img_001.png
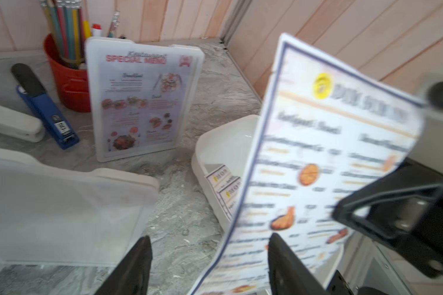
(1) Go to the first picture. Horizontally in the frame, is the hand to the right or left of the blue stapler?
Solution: Right
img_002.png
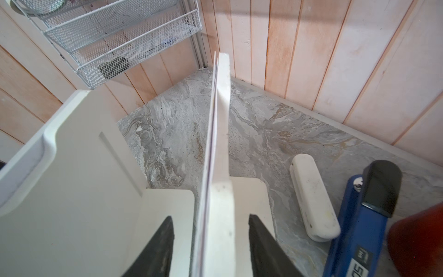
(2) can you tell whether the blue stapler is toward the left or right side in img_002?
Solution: Right
